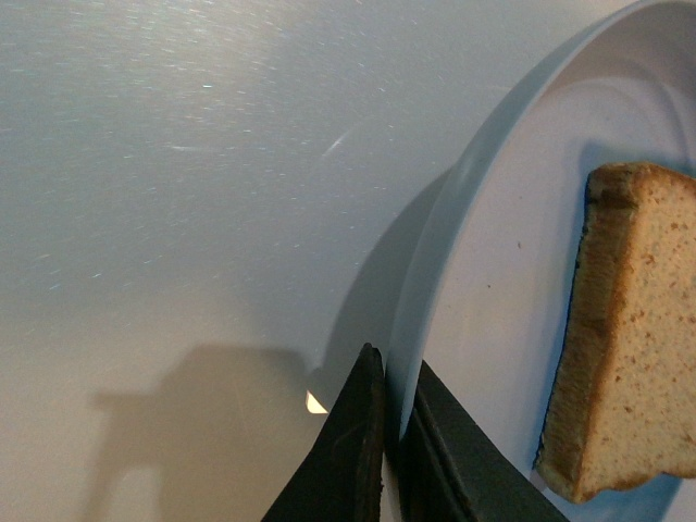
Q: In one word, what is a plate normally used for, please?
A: Serving
Q: Depth of the point at (340, 357) from the viewer?
A: 169 mm
Q: How far from the camera would you say the point at (603, 425) is?
A: 141 mm
Q: What's the distance to the bread at (631, 337) from the camera position?
A: 138 mm
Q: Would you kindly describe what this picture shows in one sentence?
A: A dark gripper is at the rim of a pale plate holding a slice of bread, on a smooth, light-coloured surface with shadows across it.
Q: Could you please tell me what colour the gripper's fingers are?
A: Black
Q: Tell me how far into the scene the point at (232, 442) sits, measured from the camera.
A: 160 mm
